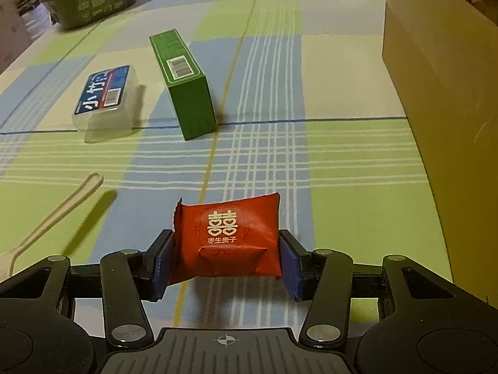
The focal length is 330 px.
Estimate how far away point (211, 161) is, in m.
0.260
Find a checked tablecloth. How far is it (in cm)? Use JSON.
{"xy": [271, 116], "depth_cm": 29.0}
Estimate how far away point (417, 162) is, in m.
0.226
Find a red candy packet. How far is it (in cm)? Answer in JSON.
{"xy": [226, 236], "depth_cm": 13.5}
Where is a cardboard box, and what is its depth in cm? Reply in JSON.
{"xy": [493, 139], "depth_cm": 11.6}
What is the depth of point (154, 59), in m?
0.407
